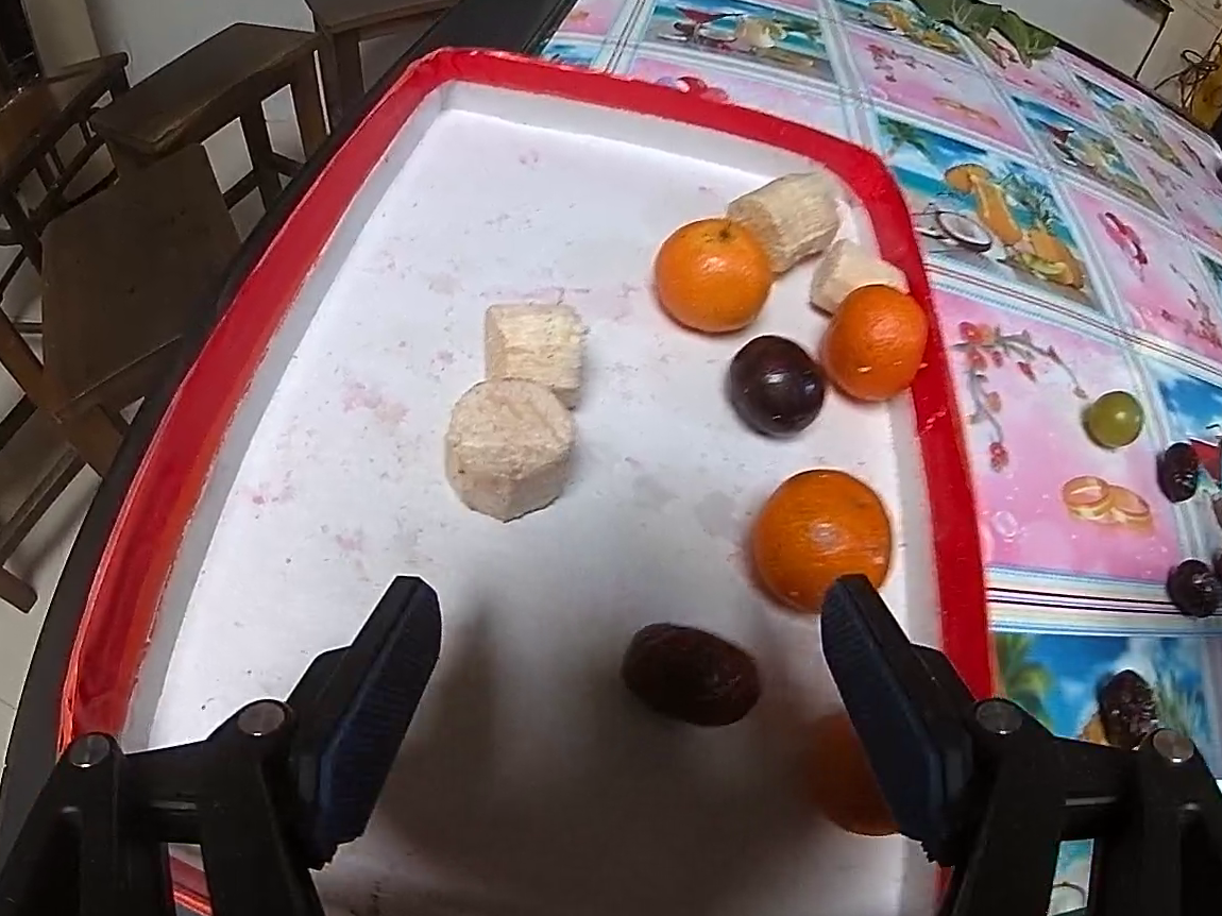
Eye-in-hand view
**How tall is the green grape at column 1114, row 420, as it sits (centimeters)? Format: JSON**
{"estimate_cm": 1.9}

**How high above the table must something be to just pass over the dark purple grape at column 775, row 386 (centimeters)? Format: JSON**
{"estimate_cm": 3.0}

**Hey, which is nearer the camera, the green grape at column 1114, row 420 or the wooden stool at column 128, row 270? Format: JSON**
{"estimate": "green grape"}

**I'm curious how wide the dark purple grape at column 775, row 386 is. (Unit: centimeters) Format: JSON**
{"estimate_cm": 2.9}

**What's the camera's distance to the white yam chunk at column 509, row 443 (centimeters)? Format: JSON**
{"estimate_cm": 15.1}

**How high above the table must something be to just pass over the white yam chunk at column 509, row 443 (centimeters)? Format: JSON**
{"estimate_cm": 3.4}

